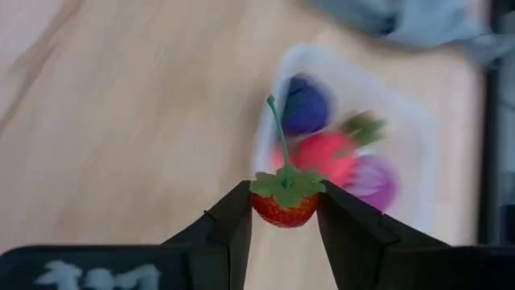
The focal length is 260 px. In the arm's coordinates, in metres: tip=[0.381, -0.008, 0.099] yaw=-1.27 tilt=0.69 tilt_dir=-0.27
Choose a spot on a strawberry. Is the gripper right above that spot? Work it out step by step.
Strawberry: pixel (284, 202)
Going straight down, the gripper lands at: (283, 190)
Gap right in the image ~ -0.009 m
Gap up in the image ~ -0.005 m
Image right, in the arm's axes = (cos(yaw), sin(yaw)) = (cos(-1.27), sin(-1.27)) = (0.296, -0.955)
Image up, in the arm's axes = (-sin(yaw), cos(yaw)) = (0.955, 0.296)
Move = gap right * image right + gap up * image up = -0.009 * (0.296, -0.955) + (-0.005) * (0.955, 0.296) = (-0.007, 0.007) m
Target = tip + move = (0.381, -0.008) + (-0.007, 0.007) = (0.374, -0.001) m
Length of the move = sqrt((-0.007)**2 + 0.007**2) = 0.010 m
Lined up (within 0.02 m)? 0.010 < 0.02, so yes
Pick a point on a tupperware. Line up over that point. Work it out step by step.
Tupperware: pixel (418, 173)
Going straight down, the gripper lands at: (283, 190)
Gap right in the image ~ 0.250 m
Gap up in the image ~ 0.028 m
Image right, in the arm's axes = (cos(yaw), sin(yaw)) = (cos(-1.27), sin(-1.27)) = (0.296, -0.955)
Image up, in the arm's axes = (-sin(yaw), cos(yaw)) = (0.955, 0.296)
Move = gap right * image right + gap up * image up = 0.250 * (0.296, -0.955) + 0.028 * (0.955, 0.296) = (0.101, -0.230) m
Target = tip + move = (0.381, -0.008) + (0.101, -0.230) = (0.482, -0.238) m
Length of the move = sqrt(0.101**2 + (-0.230)**2) = 0.251 m
Already lined up (within 0.02 m)? 0.251 >= 0.02, so no
